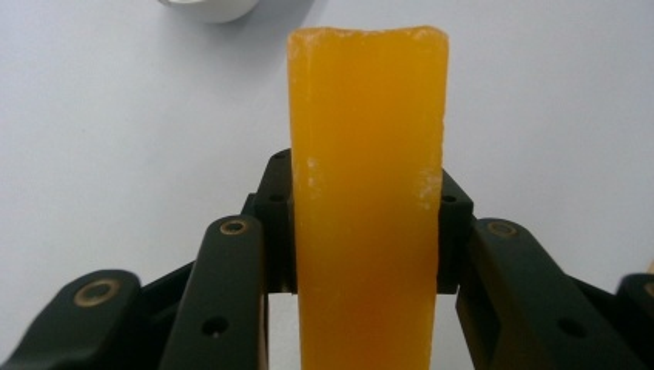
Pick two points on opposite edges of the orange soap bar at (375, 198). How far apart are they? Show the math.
Actual size ≈ 3.3 cm
Edge pixels: (295, 198), (438, 198)
Size in pixels = 438 - 295 = 143 px
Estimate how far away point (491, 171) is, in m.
0.199
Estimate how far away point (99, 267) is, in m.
0.221
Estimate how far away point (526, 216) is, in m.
0.196
